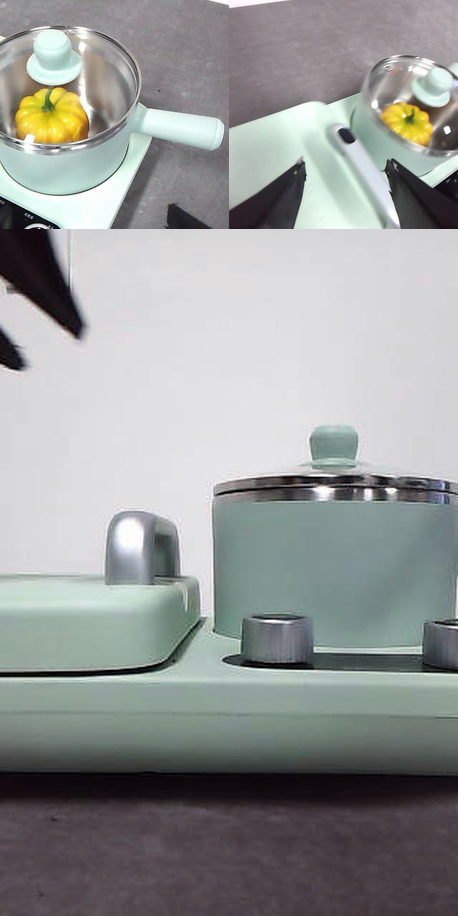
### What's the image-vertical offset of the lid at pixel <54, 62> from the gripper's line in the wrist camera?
Up 5 centimetres.

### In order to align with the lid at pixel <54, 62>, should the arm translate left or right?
Left.

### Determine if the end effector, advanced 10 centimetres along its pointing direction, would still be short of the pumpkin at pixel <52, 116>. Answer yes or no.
Yes.

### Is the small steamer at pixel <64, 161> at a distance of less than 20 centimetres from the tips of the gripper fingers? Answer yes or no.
Yes.

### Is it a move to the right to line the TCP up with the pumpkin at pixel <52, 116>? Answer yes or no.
No.

